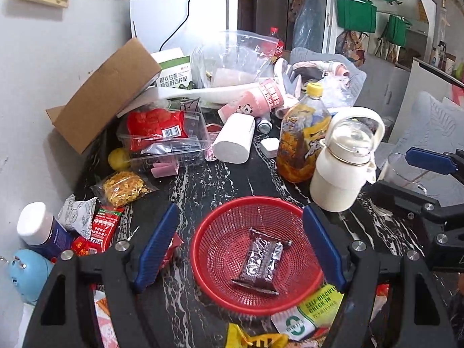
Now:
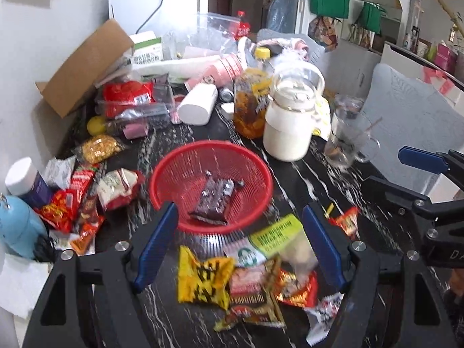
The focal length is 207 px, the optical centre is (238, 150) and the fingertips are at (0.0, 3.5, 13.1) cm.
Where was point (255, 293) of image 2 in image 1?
out of view
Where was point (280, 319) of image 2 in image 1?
out of view
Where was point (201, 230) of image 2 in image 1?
[252, 309]
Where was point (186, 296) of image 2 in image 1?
out of view
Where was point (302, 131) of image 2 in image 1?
[357, 185]
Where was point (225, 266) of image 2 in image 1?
[276, 342]
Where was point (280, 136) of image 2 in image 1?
[333, 190]
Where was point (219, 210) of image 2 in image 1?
[268, 279]
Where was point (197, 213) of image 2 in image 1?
[243, 281]
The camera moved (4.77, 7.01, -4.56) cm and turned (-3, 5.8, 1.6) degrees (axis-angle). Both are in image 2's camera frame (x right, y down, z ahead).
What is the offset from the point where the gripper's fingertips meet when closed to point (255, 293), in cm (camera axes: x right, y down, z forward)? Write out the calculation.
In image 1: out of view, so can't triangulate
Estimated depth ≈ 17.3 cm
Right of the camera ≈ 1.7 cm
Down from the camera ≈ 14.5 cm
Offset = (right, down, depth) − fingertips = (1.7, 14.5, 17.3) − (0.0, 3.5, 13.1) = (1.7, 11.0, 4.2) cm
Would closing now pinch that exact spot? no
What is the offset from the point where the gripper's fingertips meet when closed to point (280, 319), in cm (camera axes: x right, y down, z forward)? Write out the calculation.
In image 1: out of view, so can't triangulate
Estimated depth ≈ 15.2 cm
Right of the camera ≈ 4.3 cm
Down from the camera ≈ 16.9 cm
Offset = (right, down, depth) − fingertips = (4.3, 16.9, 15.2) − (0.0, 3.5, 13.1) = (4.3, 13.4, 2.1) cm
Would closing now pinch that exact spot? no
